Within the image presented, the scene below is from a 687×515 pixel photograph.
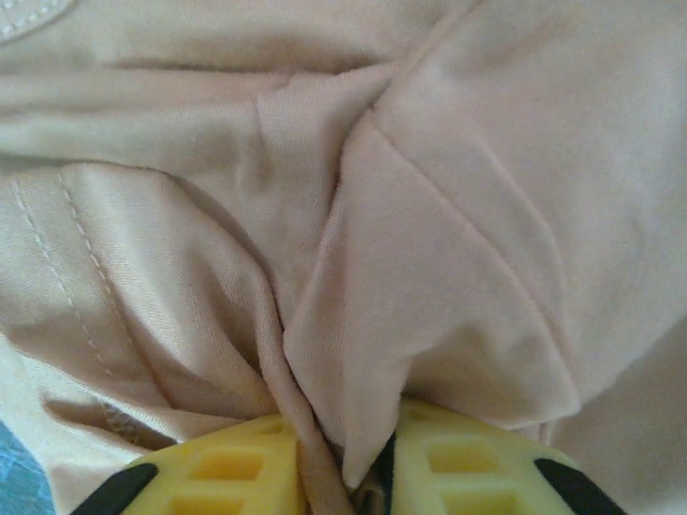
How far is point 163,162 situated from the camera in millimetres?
79

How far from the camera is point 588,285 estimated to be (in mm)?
80

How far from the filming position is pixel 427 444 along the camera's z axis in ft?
0.227

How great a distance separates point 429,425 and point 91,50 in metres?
0.092

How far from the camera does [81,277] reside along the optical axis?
3.38 inches

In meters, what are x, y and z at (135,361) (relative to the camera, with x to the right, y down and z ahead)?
(-0.043, 0.022, 0.090)

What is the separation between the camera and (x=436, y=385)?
0.086 metres

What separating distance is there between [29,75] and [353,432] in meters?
0.090

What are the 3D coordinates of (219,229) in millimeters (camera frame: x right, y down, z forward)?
(-23, -6, 83)

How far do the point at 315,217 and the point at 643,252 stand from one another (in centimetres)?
6.2

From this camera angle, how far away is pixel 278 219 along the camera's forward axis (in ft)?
0.262

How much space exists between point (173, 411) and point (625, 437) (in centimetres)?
9.6

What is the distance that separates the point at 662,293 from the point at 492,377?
0.121 ft

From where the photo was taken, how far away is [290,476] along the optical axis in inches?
2.57

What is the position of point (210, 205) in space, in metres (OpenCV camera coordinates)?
(-0.025, -0.010, 0.082)

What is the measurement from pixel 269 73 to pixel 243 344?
2.10 inches

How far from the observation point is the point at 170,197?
0.080m

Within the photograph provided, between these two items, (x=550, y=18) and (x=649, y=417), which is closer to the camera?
(x=550, y=18)

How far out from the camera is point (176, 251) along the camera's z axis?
0.082m
